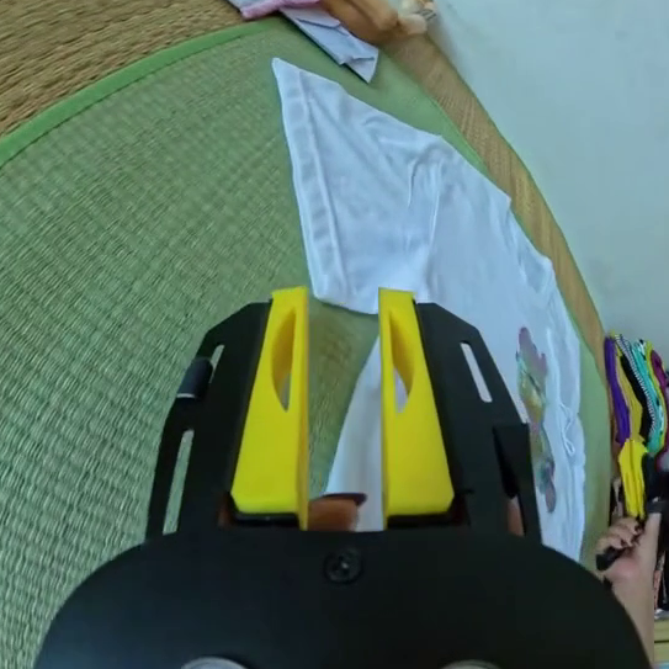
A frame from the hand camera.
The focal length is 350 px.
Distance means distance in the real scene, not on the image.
The spot at (449, 208) from the spot at (51, 359), distance? -> 35.9 centimetres
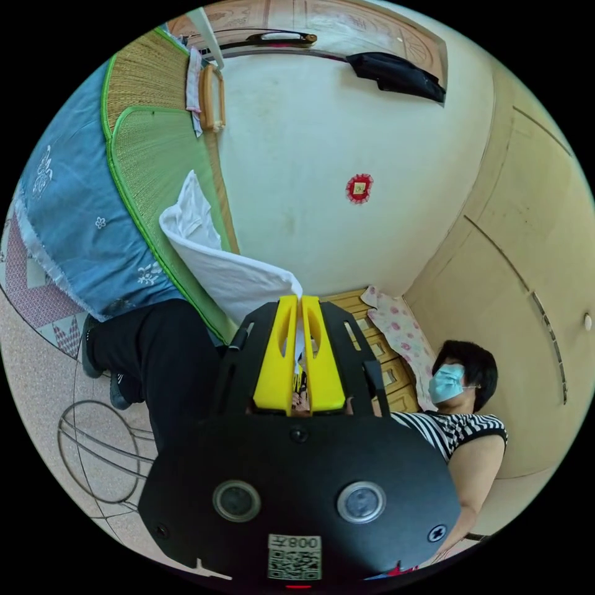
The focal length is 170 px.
The spot at (422, 184) from the spot at (388, 188), distance? -> 40.8 centimetres
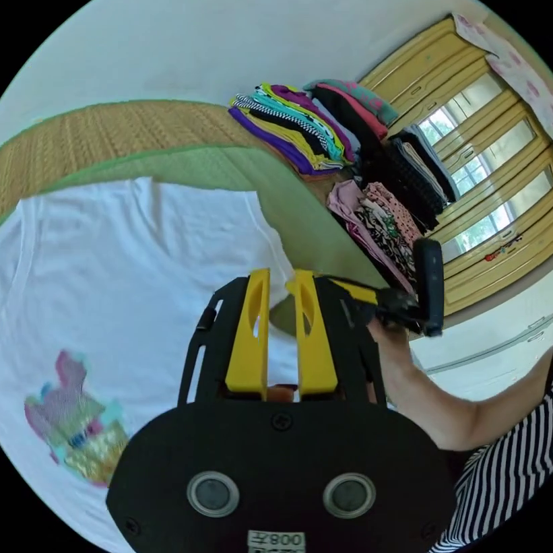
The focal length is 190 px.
The spot at (297, 156) from the spot at (201, 275), distance? -> 43.2 centimetres
